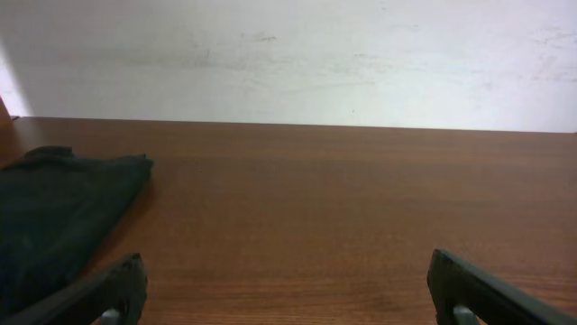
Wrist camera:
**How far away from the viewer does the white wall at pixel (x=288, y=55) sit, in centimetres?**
Around 57.2cm.

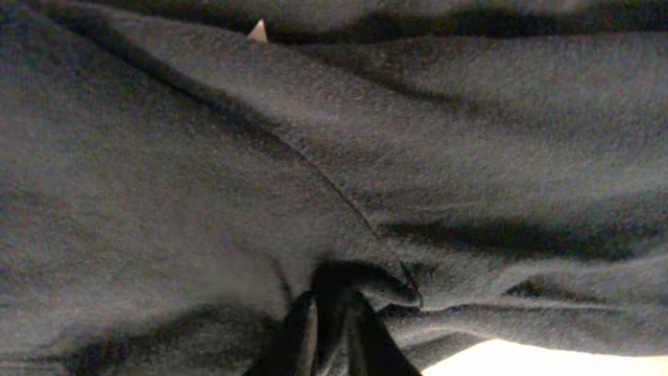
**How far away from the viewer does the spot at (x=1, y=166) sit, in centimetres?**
Around 8.6cm.

